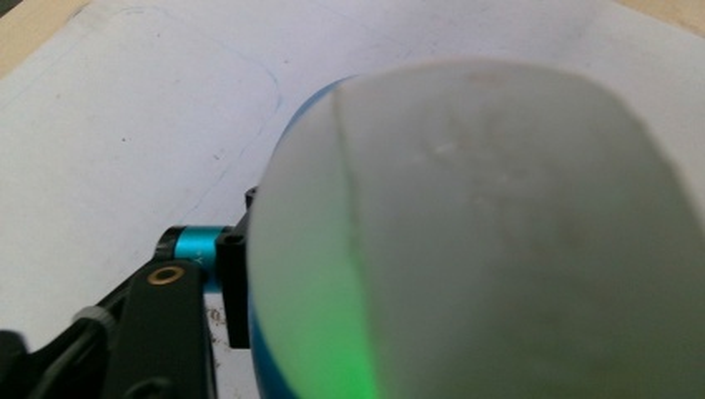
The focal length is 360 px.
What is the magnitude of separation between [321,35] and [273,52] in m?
0.039

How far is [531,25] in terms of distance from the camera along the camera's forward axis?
0.865ft

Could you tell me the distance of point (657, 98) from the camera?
23.7cm

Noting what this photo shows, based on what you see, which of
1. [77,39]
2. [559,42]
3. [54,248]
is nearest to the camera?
[54,248]

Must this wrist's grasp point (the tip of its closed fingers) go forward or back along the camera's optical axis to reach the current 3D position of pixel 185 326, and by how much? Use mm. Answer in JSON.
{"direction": "back", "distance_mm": 52}

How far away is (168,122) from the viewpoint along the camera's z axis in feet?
0.841

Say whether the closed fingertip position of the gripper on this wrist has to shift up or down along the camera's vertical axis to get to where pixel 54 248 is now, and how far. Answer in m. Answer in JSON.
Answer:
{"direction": "down", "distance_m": 0.024}

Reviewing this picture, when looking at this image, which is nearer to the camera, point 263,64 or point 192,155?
point 192,155

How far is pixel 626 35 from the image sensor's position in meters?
0.255

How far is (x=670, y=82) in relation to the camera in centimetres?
24.1

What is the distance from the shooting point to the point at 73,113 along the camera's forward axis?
0.264m

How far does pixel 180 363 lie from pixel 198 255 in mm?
36

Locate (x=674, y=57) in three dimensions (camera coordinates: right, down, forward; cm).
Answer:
(22.1, -9.8, 24.7)

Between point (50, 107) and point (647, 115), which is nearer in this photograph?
point (647, 115)

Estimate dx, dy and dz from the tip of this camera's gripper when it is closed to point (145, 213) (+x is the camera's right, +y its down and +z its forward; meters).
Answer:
(-0.144, 0.002, 0.120)

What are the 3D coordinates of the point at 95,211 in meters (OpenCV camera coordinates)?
(-0.170, 0.008, 0.236)

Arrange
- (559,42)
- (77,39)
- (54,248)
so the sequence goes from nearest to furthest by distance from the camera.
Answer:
1. (54,248)
2. (559,42)
3. (77,39)

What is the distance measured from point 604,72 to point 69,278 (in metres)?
0.375

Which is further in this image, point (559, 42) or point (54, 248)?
point (559, 42)

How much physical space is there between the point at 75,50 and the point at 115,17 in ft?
0.136

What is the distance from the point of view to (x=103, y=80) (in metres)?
0.273

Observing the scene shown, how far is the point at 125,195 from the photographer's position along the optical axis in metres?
0.239

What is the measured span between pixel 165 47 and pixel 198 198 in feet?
0.441

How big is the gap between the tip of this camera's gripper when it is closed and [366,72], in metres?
0.176

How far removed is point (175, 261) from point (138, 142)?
21.2cm

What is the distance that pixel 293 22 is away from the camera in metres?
0.279

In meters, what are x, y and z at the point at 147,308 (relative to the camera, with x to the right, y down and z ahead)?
(-0.037, 0.020, 0.065)
